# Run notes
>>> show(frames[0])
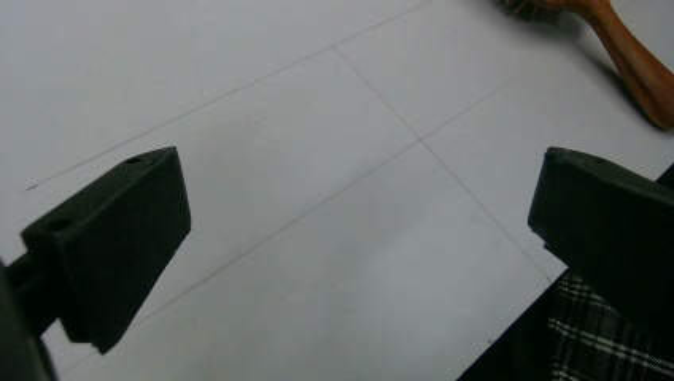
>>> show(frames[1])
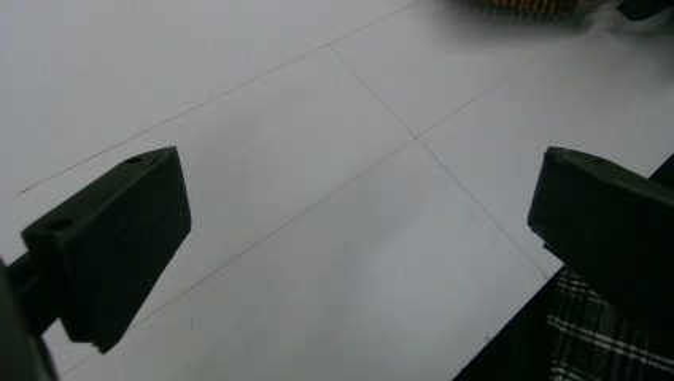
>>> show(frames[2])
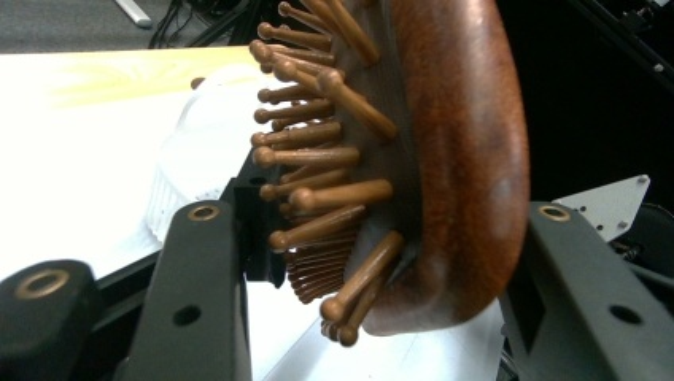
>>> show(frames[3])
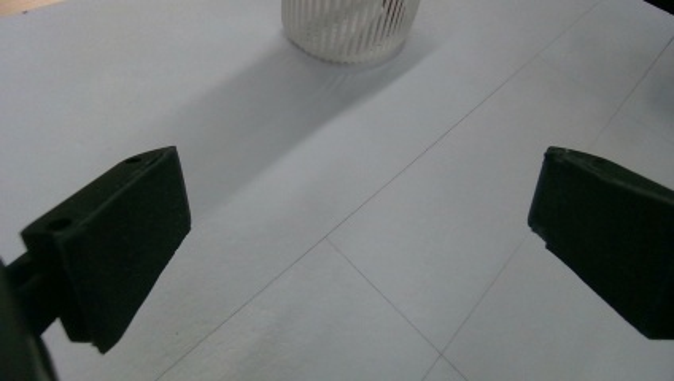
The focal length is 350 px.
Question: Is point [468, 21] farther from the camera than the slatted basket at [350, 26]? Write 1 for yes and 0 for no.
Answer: 1

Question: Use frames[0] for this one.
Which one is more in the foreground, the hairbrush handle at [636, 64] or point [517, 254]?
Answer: point [517, 254]

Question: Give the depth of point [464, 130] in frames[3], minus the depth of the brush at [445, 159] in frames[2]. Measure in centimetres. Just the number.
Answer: 22.2

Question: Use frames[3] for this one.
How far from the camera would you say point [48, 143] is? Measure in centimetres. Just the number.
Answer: 21.7

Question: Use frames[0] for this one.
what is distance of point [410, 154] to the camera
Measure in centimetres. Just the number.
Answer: 21.0

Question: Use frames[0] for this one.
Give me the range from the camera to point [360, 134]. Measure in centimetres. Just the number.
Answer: 21.2

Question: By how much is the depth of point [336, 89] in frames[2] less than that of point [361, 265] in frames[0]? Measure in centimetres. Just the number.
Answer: 10.3

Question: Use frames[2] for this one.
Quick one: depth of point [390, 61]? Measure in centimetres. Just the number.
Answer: 7.6

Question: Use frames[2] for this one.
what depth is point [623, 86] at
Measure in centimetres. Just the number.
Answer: 101.0

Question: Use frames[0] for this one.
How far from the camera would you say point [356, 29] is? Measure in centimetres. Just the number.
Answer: 25.1

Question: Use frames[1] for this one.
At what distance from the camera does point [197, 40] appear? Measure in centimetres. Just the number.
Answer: 23.1

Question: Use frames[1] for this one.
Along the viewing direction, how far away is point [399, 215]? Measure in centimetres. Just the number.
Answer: 19.2

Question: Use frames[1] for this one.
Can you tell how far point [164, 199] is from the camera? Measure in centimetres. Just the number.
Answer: 7.8

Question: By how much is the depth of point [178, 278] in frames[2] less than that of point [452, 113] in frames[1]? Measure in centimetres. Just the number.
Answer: 16.3

